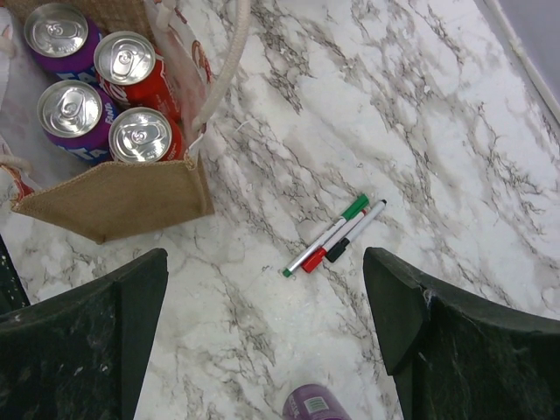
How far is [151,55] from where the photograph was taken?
0.312 metres

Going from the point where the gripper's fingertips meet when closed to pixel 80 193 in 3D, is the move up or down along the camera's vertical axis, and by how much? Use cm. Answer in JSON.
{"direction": "up", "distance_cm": 3.2}

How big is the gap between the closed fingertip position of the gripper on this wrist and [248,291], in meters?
0.265

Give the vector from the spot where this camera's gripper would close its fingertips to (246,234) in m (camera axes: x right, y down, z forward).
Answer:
(-0.035, 0.008, 0.263)

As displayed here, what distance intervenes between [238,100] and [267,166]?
95mm

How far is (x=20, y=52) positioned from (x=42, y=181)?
0.372ft

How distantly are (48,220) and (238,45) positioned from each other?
20.6 centimetres

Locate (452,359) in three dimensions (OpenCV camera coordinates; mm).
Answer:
(39, 34, 78)

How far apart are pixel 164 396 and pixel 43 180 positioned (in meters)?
0.254

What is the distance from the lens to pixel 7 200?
1.272ft

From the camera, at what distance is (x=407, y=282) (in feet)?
0.340

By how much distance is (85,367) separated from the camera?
82 millimetres

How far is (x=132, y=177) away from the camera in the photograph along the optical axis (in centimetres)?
27.1

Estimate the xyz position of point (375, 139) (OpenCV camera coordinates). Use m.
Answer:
(0.123, -0.094, 0.451)

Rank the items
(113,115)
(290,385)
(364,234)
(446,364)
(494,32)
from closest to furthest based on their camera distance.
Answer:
(446,364)
(113,115)
(290,385)
(364,234)
(494,32)

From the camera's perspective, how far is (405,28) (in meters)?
0.485

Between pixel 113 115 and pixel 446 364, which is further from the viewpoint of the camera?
pixel 113 115

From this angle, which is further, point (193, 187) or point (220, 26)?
point (220, 26)

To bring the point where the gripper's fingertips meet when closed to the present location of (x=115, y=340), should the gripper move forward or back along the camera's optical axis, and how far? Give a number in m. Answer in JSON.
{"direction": "back", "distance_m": 0.052}

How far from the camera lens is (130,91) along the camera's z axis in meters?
0.312

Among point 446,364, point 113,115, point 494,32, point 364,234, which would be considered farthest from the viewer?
point 494,32

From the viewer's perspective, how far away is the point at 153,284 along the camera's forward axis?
0.422 ft

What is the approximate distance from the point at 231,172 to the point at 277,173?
0.187ft

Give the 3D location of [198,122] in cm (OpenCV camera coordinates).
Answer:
(-6.8, -7.2, 27.8)

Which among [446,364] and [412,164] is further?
[412,164]

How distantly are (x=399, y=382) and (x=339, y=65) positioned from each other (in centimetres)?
43.5

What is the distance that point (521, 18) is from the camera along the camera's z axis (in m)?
0.499
